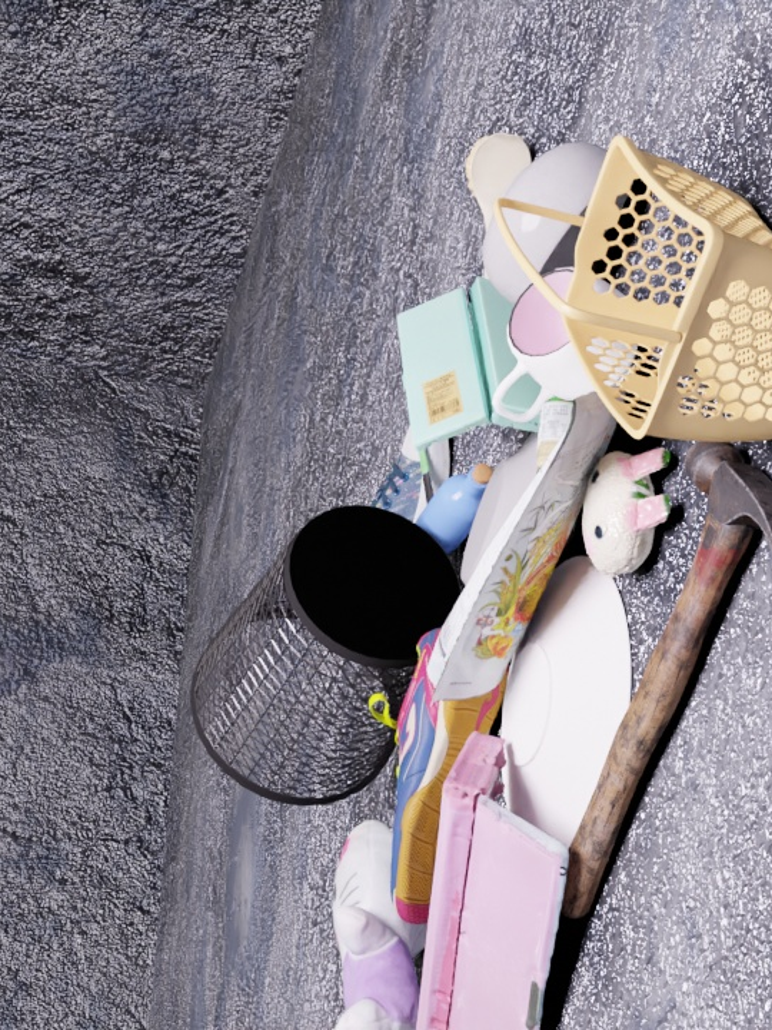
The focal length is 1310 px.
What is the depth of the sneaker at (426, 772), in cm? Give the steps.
Opposite edges: (439, 630), (417, 924)
True size across the view: about 24.7 cm
Apparent size = sqrt((439 - 417)^2 + (924 - 630)^2) = 295 px
Depth = focal length * true size / apparent size = 1310 * 24.7 / 295 = 109.7 cm
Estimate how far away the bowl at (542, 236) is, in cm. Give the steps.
Opposite edges: (511, 136), (511, 302)
True size across the view: about 12.6 cm
Apparent size = 302 - 136 = 166 px
Depth = focal length * true size / apparent size = 1310 * 12.6 / 166 = 99.4 cm
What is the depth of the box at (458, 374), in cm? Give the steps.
Opposite edges: (479, 278), (504, 426)
True size across the view: about 12.6 cm
Apparent size = sqrt((504 - 479)^2 + (426 - 278)^2) = 150 px
Depth = focal length * true size / apparent size = 1310 * 12.6 / 150 = 110.0 cm
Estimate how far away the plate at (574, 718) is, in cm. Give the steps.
Opposite edges: (613, 578), (518, 814)
True size across the view: about 18.8 cm
Apparent size = sqrt((613 - 518)^2 + (814 - 578)^2) = 254 px
Depth = focal length * true size / apparent size = 1310 * 18.8 / 254 = 97.0 cm
